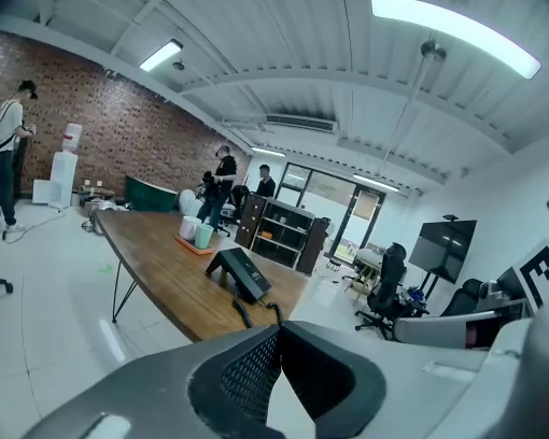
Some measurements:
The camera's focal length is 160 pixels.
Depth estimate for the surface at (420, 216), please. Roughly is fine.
10 ft.

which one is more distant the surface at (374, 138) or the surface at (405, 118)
The surface at (374, 138).

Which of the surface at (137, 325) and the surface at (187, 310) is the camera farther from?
The surface at (137, 325).

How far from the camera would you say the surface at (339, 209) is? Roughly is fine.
14 ft.

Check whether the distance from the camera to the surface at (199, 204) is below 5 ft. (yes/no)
No.

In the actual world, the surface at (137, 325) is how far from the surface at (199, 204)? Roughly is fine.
11 ft.

